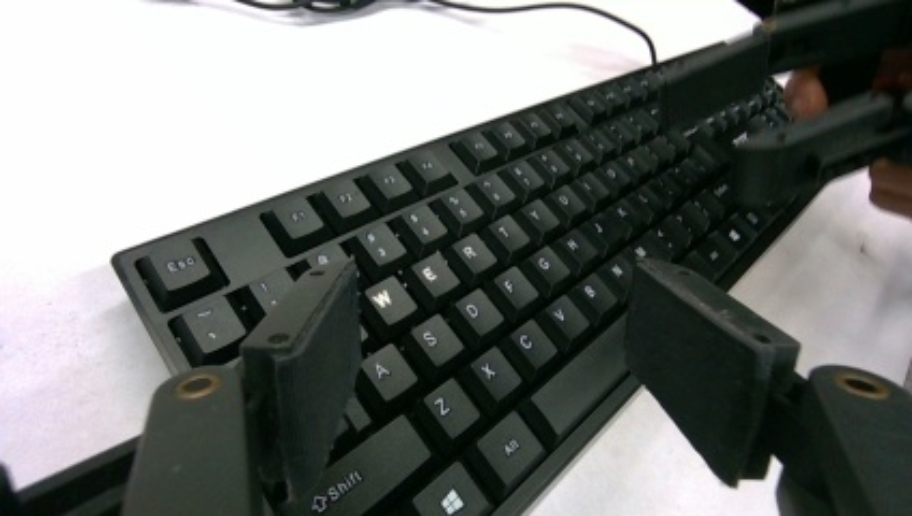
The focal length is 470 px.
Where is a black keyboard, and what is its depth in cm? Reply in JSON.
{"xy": [497, 224], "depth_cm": 18.1}
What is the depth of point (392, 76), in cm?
24.9
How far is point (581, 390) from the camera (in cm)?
15.7
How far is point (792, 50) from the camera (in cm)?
17.8
